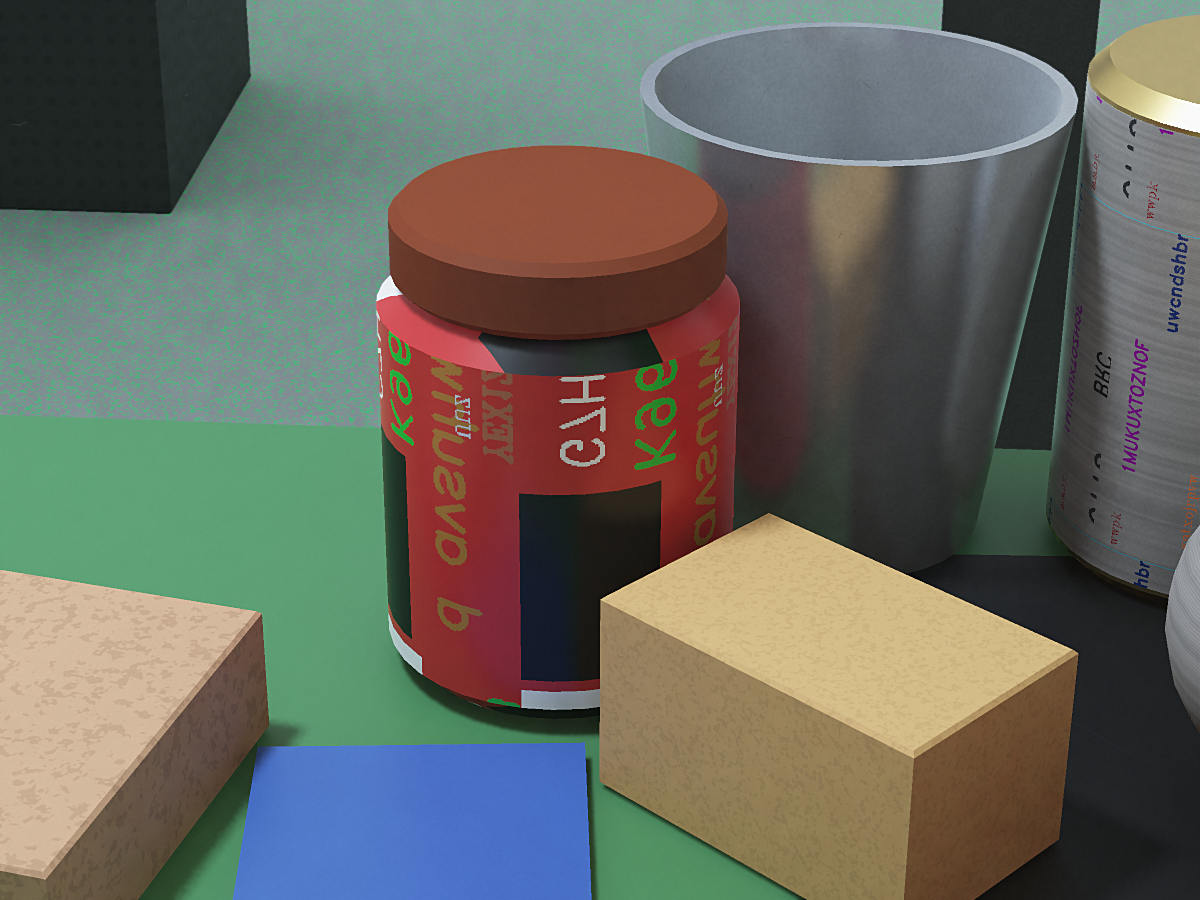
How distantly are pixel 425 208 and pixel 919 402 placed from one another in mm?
114

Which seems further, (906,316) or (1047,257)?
(1047,257)

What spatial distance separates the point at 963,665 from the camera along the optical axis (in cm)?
43.7

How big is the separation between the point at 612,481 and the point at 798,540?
0.038 metres

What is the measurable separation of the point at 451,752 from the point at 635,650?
4.8 centimetres

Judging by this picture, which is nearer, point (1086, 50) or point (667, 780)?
point (667, 780)

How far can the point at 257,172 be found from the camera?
2.905 m

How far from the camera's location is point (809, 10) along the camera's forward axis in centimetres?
346.2

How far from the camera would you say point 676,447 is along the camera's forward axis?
47.2cm

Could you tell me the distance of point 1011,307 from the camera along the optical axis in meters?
0.523

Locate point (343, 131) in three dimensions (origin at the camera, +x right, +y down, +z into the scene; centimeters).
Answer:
(-30.6, -38.0, 302.8)

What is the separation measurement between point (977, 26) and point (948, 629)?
1.695m

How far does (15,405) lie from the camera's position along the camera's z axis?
7.756 feet

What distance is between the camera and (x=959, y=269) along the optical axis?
0.506 m

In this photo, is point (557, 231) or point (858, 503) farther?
point (858, 503)

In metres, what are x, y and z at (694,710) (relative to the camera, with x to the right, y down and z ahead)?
(0.017, 0.046, 0.449)

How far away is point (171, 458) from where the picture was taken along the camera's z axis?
0.595 meters
